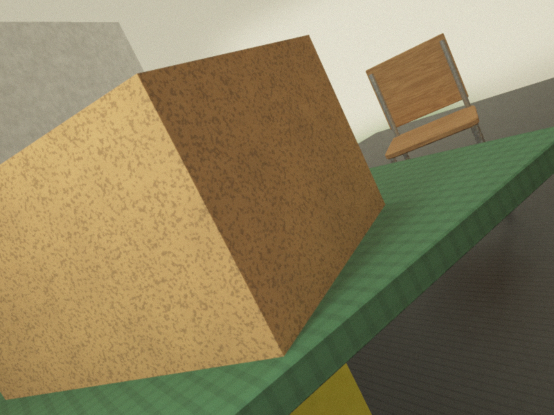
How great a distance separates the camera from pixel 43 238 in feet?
1.410

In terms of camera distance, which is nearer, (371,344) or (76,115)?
(76,115)

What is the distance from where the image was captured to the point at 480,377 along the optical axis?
1.333 metres

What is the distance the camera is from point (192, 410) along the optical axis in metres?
0.348

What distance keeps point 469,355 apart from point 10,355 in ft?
4.165

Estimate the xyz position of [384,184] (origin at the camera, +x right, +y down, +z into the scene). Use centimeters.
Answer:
(15.3, -3.3, 70.6)

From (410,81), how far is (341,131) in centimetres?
218.1

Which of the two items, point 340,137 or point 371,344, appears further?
point 371,344

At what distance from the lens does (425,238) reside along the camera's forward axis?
17.55 inches

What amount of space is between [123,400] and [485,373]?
3.894 ft

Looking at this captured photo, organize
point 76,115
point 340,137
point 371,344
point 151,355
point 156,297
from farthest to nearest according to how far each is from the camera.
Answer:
point 371,344 → point 340,137 → point 151,355 → point 156,297 → point 76,115

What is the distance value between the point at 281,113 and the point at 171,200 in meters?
0.161

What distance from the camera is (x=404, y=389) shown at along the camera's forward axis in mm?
1436

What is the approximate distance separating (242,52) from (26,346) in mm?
366

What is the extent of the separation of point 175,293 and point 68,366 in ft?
0.615

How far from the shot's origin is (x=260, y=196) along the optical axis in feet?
1.297

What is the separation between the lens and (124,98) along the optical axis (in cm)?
33.4

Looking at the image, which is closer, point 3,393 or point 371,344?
point 3,393

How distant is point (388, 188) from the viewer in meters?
0.674

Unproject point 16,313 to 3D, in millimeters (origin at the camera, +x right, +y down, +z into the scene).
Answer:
(-259, 105, 495)

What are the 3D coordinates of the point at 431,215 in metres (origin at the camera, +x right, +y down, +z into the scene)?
(0.153, 0.008, 0.497)

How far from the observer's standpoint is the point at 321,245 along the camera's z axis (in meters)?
0.452

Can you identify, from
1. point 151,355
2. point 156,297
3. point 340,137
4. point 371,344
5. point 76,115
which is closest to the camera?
point 76,115
